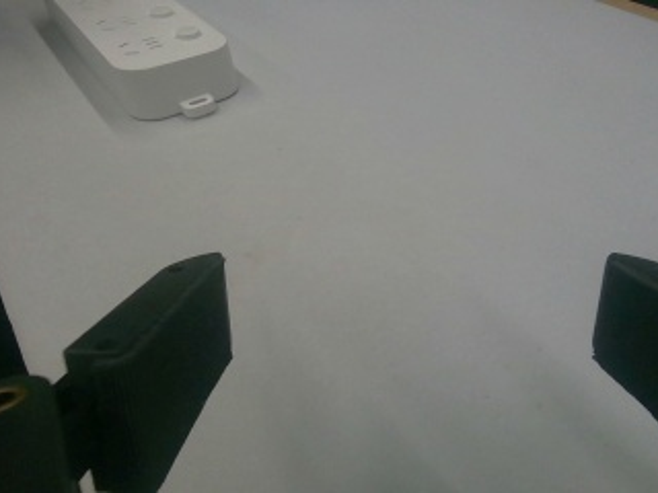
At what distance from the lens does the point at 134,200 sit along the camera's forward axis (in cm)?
22.0

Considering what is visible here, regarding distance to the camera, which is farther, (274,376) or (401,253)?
(401,253)

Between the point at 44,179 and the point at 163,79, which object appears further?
the point at 163,79

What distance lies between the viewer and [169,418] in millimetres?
73

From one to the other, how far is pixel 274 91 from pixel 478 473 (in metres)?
0.247

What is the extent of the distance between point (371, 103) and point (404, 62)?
6.5 cm

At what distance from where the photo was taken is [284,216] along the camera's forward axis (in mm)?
209

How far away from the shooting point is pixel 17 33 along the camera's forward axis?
357 mm

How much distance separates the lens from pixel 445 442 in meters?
0.136

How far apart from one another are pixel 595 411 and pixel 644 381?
8.1 centimetres

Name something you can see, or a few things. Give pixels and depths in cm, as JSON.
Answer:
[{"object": "power strip", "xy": [147, 48], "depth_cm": 26.6}]

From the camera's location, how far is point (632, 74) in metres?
0.307

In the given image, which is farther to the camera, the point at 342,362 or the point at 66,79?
the point at 66,79

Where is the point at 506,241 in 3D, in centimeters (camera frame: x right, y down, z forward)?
(8.0, -0.2, 19.4)

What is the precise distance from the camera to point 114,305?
0.176 m

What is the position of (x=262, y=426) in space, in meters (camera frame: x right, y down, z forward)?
(-0.021, 0.057, 0.143)

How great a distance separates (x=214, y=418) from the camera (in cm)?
14.5

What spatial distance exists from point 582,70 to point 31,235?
1.162 feet
